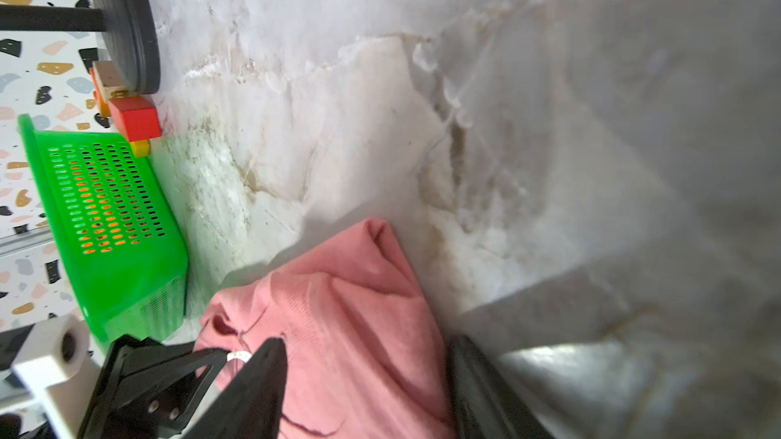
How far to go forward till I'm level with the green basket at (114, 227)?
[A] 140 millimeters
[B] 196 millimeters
[B] 196 millimeters
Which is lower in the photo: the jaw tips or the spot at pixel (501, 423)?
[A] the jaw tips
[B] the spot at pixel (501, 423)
[B] the spot at pixel (501, 423)
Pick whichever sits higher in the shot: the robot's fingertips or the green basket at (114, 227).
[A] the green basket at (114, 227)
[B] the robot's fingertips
[A] the green basket at (114, 227)
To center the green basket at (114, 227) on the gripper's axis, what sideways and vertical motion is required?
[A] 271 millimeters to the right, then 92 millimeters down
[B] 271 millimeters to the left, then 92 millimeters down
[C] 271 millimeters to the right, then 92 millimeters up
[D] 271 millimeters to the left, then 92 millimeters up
[B] 271 millimeters to the left, then 92 millimeters down
